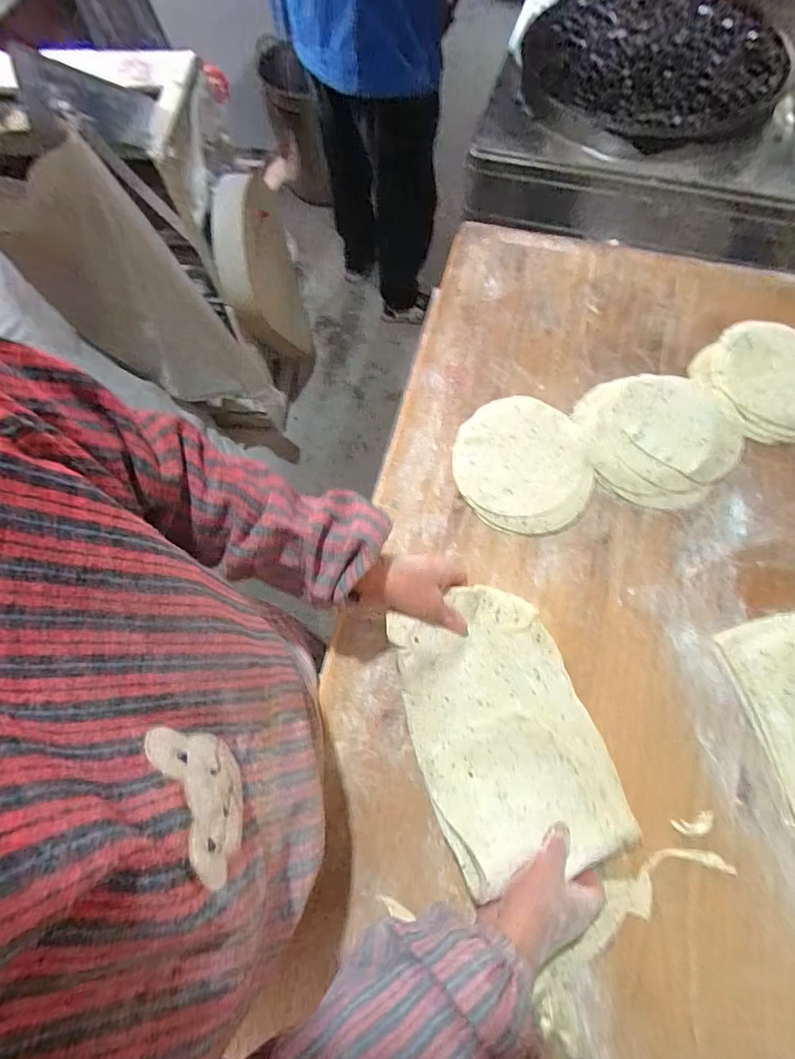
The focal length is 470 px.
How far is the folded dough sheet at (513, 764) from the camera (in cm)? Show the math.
Edge pixels: (455, 590), (573, 876)
Real span: about 28.7 cm
Apparent span = sqrt((573 - 455)^2 + (876 - 590)^2) = 309 px
Distance from the camera = focal length * real span / apparent span = 470 * 28.7 / 309 = 43.7 cm
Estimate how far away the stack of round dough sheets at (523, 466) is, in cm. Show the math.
Edge pixels: (451, 467), (593, 467)
Real span: about 16.7 cm
Apparent span = 593 - 451 = 142 px
Distance from the camera = focal length * real span / apparent span = 470 * 16.7 / 142 = 55.3 cm
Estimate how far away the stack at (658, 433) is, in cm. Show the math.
Edge pixels: (580, 436), (743, 436)
Real span: about 19.5 cm
Apparent span = 743 - 580 = 163 px
Distance from the camera = focal length * real span / apparent span = 470 * 19.5 / 163 = 56.2 cm
